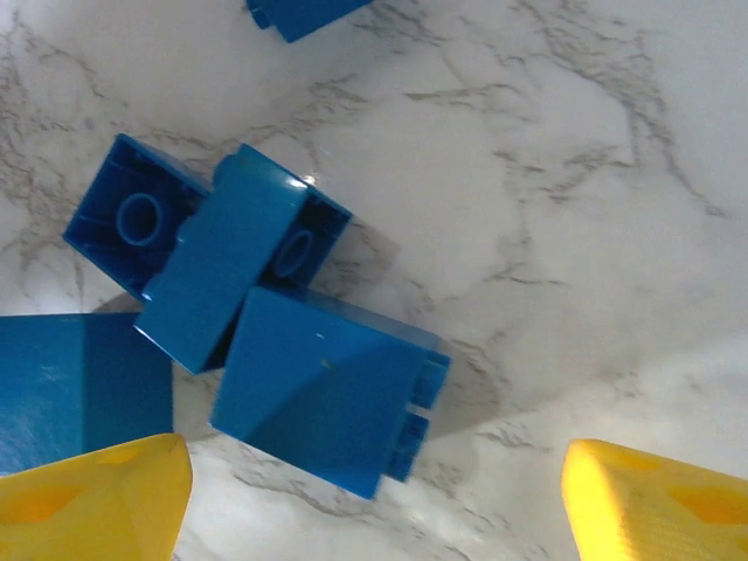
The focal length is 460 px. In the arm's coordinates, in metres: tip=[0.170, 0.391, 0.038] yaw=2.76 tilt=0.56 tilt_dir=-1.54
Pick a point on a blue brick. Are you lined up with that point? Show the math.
Blue brick: pixel (321, 403)
Where the gripper would land: (376, 461)
Offset right in the picture ≈ -0.010 m
Offset up in the picture ≈ 0.012 m
Picture right, in the arm's axes = (cos(yaw), sin(yaw)) = (cos(2.76), sin(2.76)) = (-0.928, 0.372)
Picture up, in the arm's axes = (-sin(yaw), cos(yaw)) = (-0.372, -0.928)
Move = offset right × picture right + offset up × picture up = -0.010 × (-0.928, 0.372) + 0.012 × (-0.372, -0.928) = (0.005, -0.015) m
Target = tip + move = (0.170, 0.391) + (0.005, -0.015) = (0.175, 0.376) m
Length of the move = √(0.005² + (-0.015)²) = 0.016 m
Lined up (within 0.02 m)? 0.016 < 0.02, so yes
